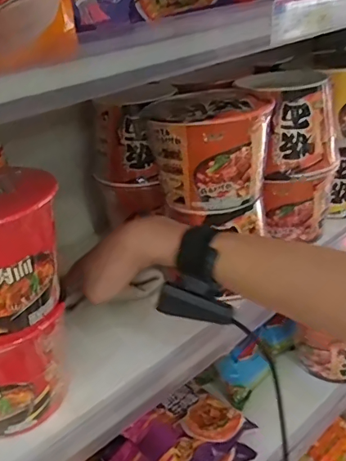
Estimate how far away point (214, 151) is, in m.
0.488
